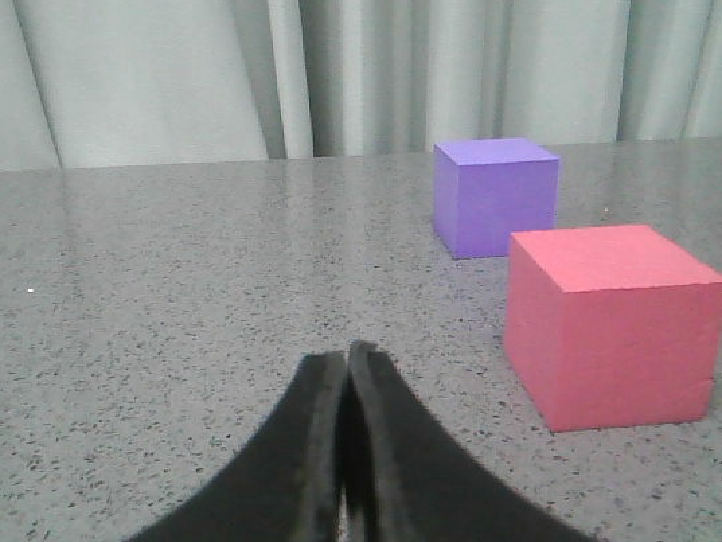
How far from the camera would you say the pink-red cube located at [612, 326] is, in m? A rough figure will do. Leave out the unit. 0.24
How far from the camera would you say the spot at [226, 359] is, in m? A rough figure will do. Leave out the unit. 0.31
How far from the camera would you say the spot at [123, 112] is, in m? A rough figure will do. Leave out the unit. 0.62
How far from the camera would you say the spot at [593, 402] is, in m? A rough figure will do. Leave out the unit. 0.25
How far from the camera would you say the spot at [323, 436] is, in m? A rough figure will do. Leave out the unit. 0.09
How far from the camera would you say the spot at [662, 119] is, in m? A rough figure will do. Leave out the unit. 0.67
